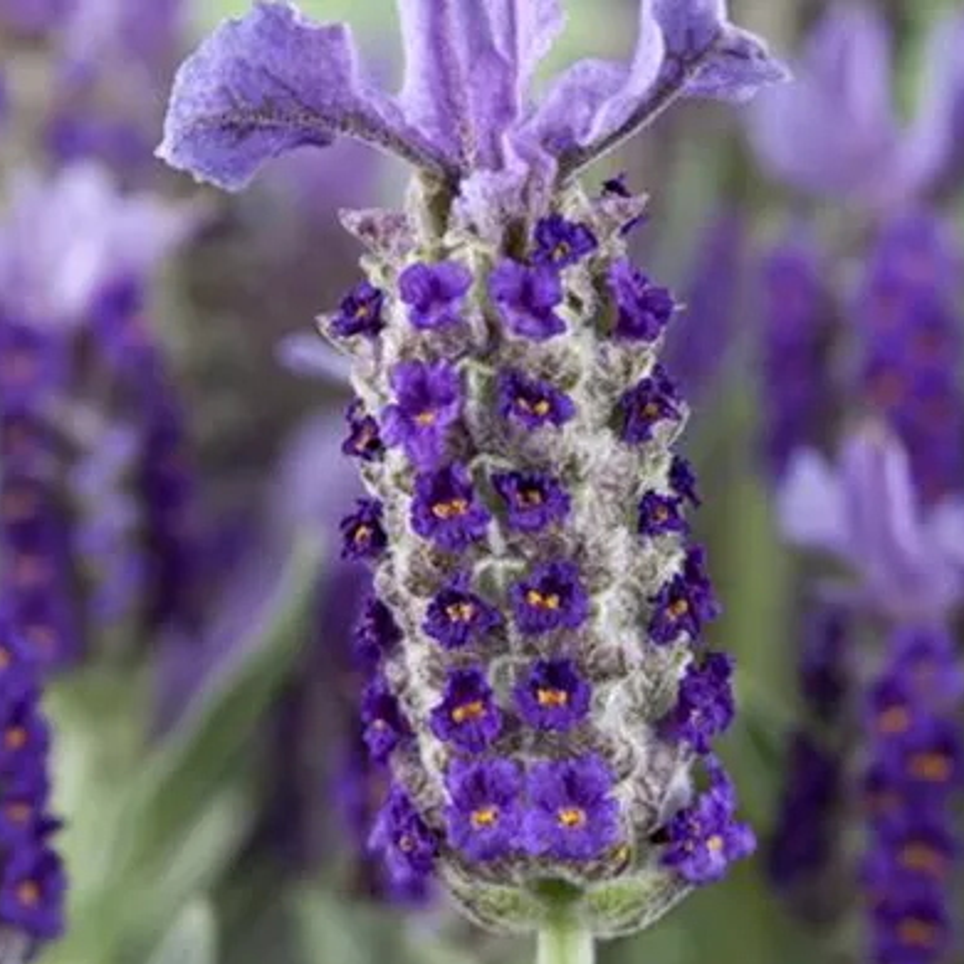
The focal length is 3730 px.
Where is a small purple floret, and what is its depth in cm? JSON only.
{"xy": [483, 809], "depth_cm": 18.3}
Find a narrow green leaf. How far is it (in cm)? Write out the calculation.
Position in the image: (221, 713)
Edge pixels: (119, 866), (320, 549)
Apparent size = sqrt((320 - 119)^2 + (866 - 549)^2) = 375 px
Actual size ≈ 2.6 cm
Distance = focal length * actual size / apparent size = 3730 * 2.6 / 375 = 25.9 cm
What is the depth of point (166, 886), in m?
0.26
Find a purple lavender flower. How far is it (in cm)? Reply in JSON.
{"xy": [708, 834], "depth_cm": 18.6}
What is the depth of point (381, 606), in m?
0.19
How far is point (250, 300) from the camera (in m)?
0.31
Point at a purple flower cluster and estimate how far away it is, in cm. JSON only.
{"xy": [913, 802], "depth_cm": 23.0}
